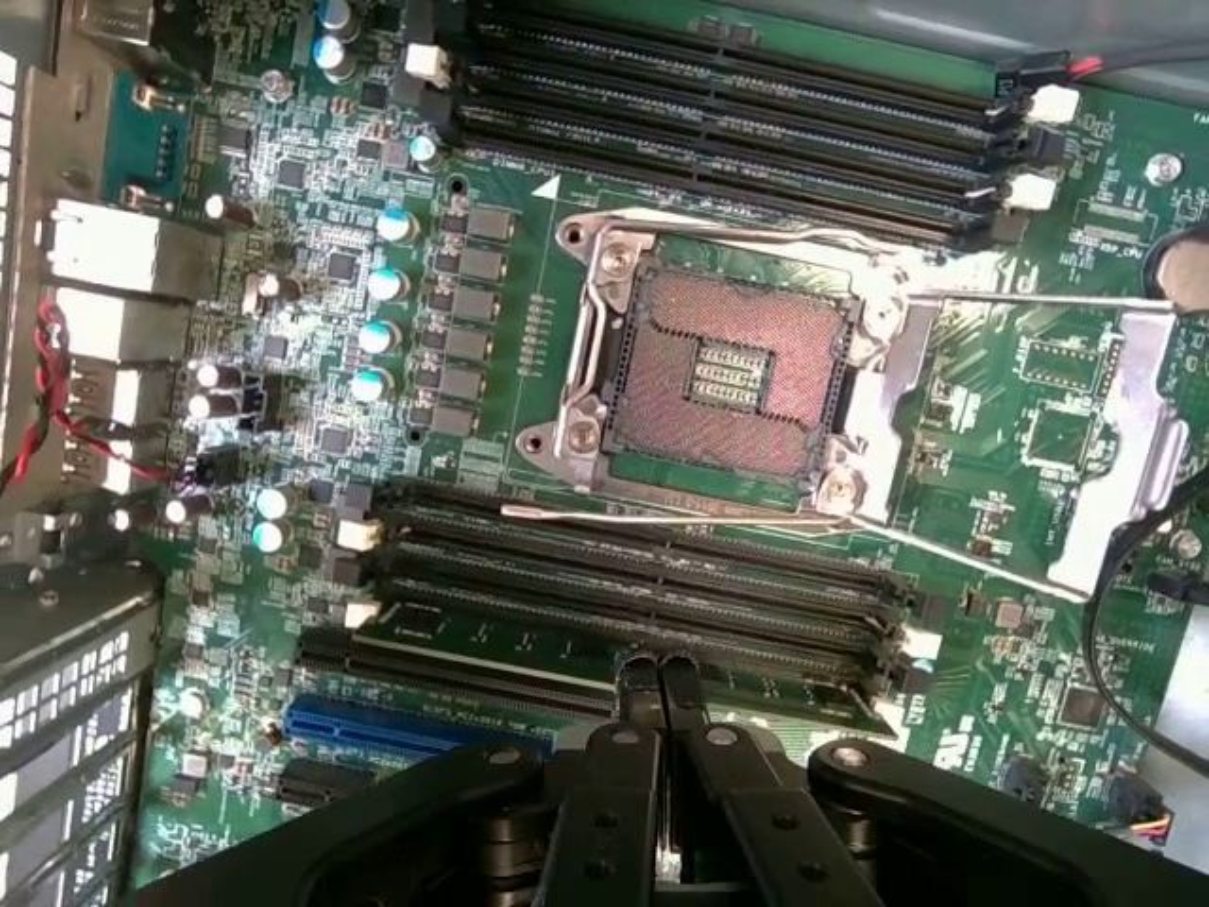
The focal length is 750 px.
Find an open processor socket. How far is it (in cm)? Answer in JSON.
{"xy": [730, 369], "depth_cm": 19.7}
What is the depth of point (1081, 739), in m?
0.21
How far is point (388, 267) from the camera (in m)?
0.20
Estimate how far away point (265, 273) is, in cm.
18.6
